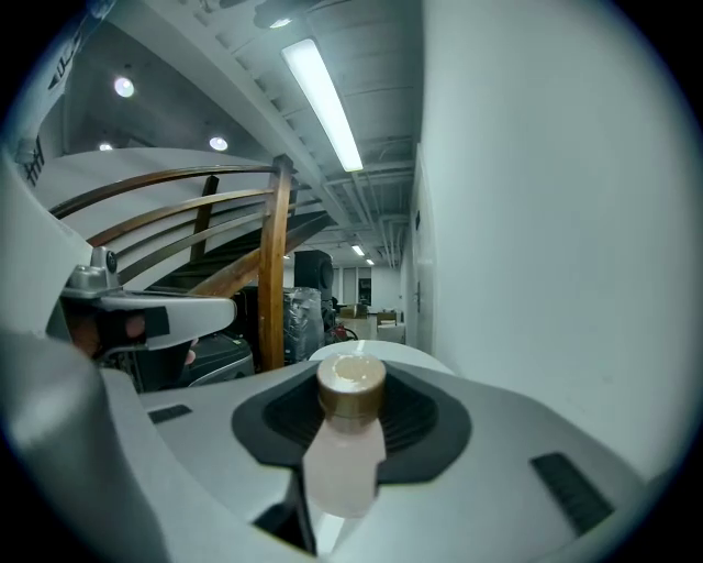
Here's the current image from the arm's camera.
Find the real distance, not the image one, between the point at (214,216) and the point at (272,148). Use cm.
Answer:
142.8 cm
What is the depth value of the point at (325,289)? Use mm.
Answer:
2670 mm
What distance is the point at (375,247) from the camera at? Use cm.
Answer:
396.5 cm
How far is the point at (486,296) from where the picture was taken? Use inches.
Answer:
14.7 in
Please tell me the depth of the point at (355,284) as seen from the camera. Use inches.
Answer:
190.1 in
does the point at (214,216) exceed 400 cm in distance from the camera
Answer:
no
